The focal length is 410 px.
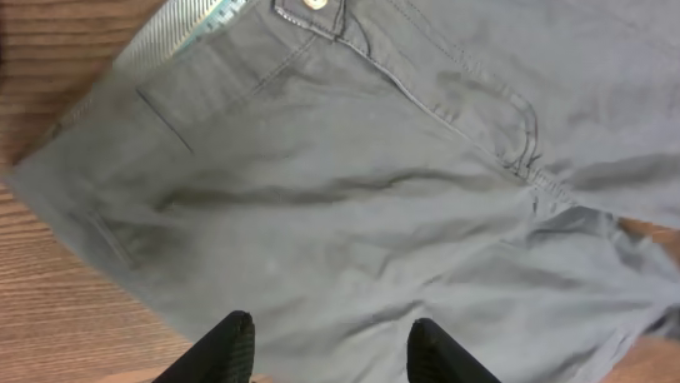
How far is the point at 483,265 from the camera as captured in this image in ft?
1.108

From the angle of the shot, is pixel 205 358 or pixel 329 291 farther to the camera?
pixel 329 291

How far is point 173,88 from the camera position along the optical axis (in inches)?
9.33

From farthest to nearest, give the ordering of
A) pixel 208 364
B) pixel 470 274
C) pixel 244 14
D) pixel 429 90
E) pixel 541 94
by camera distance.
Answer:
pixel 470 274 → pixel 541 94 → pixel 429 90 → pixel 244 14 → pixel 208 364

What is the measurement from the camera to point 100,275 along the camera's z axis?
0.897 feet

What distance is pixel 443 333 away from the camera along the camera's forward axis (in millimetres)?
81

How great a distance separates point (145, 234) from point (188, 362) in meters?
0.222

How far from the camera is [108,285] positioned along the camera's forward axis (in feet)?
0.910

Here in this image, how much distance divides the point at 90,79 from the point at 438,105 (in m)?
0.215

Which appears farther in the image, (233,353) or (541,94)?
(541,94)

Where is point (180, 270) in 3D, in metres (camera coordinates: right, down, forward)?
(-0.110, 0.054, 0.277)

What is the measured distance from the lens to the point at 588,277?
365 mm

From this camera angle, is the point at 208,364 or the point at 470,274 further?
the point at 470,274

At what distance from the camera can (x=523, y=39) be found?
0.904 ft

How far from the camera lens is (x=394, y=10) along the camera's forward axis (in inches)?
9.78

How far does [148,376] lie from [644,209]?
432 mm

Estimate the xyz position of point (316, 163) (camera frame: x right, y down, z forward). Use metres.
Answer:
(-0.016, -0.019, 0.277)

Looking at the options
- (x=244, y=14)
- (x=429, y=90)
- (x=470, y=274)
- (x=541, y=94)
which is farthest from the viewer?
(x=470, y=274)

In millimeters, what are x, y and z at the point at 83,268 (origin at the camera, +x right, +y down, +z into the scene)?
(-173, 52, 269)

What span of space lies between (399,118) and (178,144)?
0.476 feet

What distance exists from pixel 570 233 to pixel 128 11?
36.1 cm

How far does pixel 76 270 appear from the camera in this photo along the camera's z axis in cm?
26.8

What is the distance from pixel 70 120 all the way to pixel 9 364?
190 mm
